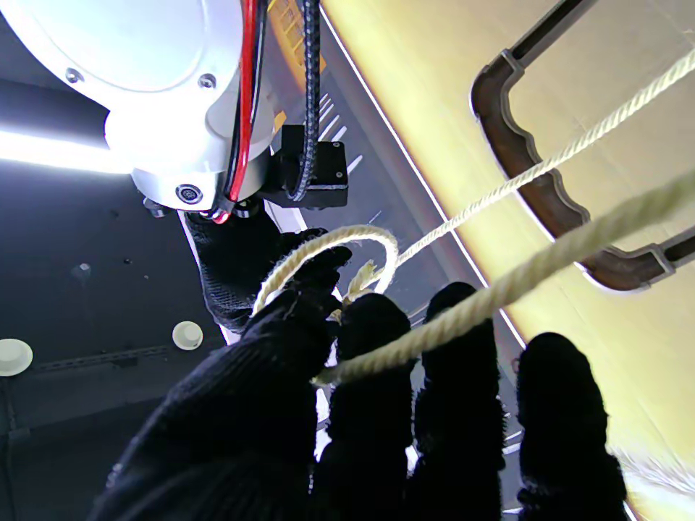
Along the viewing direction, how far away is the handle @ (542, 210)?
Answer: ~7.3 in.
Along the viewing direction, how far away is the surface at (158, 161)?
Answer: ~7.6 in.
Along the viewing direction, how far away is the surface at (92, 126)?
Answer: ~113.2 in.
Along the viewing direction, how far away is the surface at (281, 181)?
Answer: ~9.2 in.
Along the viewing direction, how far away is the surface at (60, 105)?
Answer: ~110.3 in.
